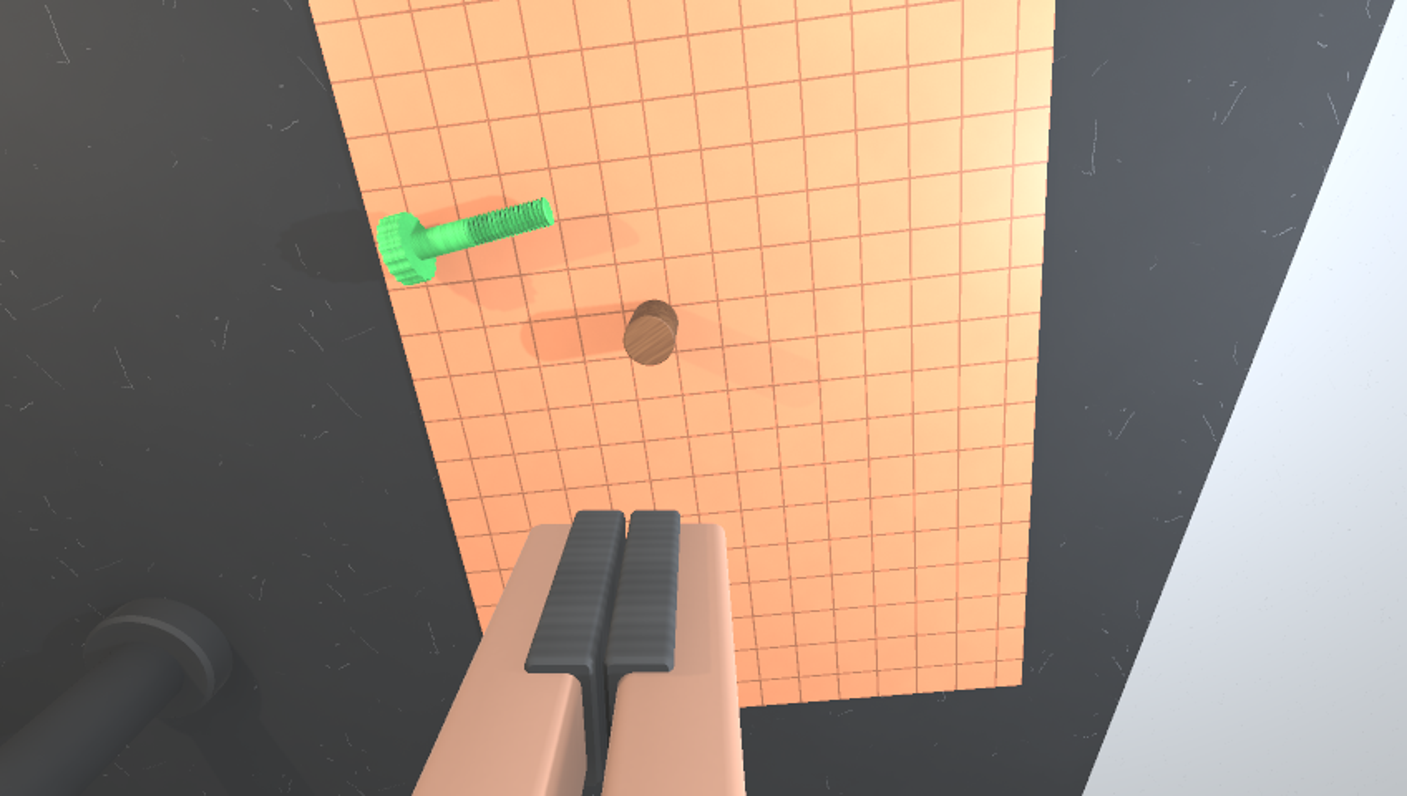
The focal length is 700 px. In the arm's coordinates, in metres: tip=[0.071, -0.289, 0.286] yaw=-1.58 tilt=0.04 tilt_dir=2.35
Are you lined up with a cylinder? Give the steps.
Cylinder: pixel (651, 332)
Going straight down, the gripper lands at: (693, 248)
Error right in the picture ≈ -0.023 m
Error up in the picture ≈ -0.039 m
Picture right, in the arm's axes = (cos(yaw), sin(yaw)) = (cos(-1.58), sin(-1.58)) = (-0.009, -1.000)
Picture up, in the arm's axes = (-sin(yaw), cos(yaw)) = (1.000, -0.009)
Move = error right × picture right + error up × picture up = -0.023 × (-0.009, -1.000) + (-0.039) × (1.000, -0.009) = (-0.039, 0.023) m
New position = tip + move = (0.071, -0.289) + (-0.039, 0.023) = (0.032, -0.266) m
Length of the move = √((-0.039)² + 0.023²) = 0.045 m
Lined up (within 0.02 m)? 0.045 ≥ 0.02, so no
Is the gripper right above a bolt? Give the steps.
Bolt: pixel (420, 244)
Going straight down, the gripper lands at: (693, 248)
Error right in the picture ≈ -0.146 m
Error up in the picture ≈ 0.006 m
Picture right, in the arm's axes = (cos(yaw), sin(yaw)) = (cos(-1.58), sin(-1.58)) = (-0.009, -1.000)
Picture up, in the arm's axes = (-sin(yaw), cos(yaw)) = (1.000, -0.009)
Move = error right × picture right + error up × picture up = -0.146 × (-0.009, -1.000) + 0.006 × (1.000, -0.009) = (0.007, 0.146) m
New position = tip + move = (0.071, -0.289) + (0.007, 0.146) = (0.078, -0.143) m
Length of the move = √(0.007² + 0.146²) = 0.146 m
Lined up (within 0.02 m)? 0.146 ≥ 0.02, so no
